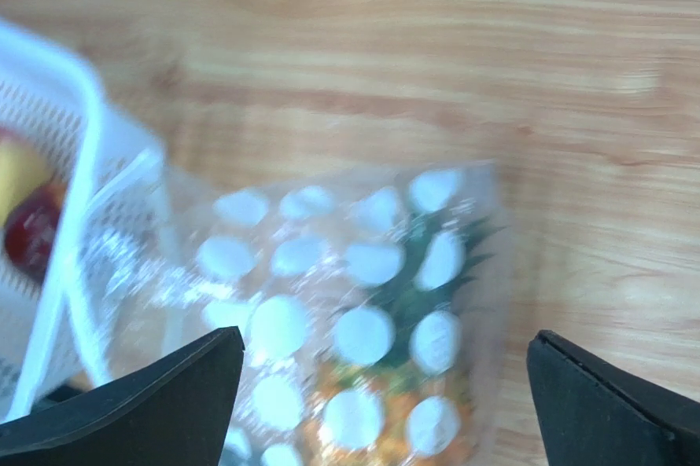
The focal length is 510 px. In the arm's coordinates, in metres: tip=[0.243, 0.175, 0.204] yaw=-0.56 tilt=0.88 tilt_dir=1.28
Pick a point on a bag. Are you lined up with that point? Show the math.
Bag: pixel (373, 399)
Where the gripper would land, going straight down: (475, 294)
Offset right in the picture ≈ -0.029 m
Offset up in the picture ≈ -0.039 m
Picture right, in the arm's axes = (cos(yaw), sin(yaw)) = (cos(-0.56), sin(-0.56)) = (0.847, -0.531)
Picture up, in the arm's axes = (-sin(yaw), cos(yaw)) = (0.531, 0.847)
Move = offset right × picture right + offset up × picture up = -0.029 × (0.847, -0.531) + (-0.039) × (0.531, 0.847) = (-0.045, -0.018) m
New position = tip + move = (0.243, 0.175) + (-0.045, -0.018) = (0.198, 0.157) m
Length of the move = √((-0.045)² + (-0.018)²) = 0.048 m
Lined up (within 0.02 m)? 0.048 ≥ 0.02, so no
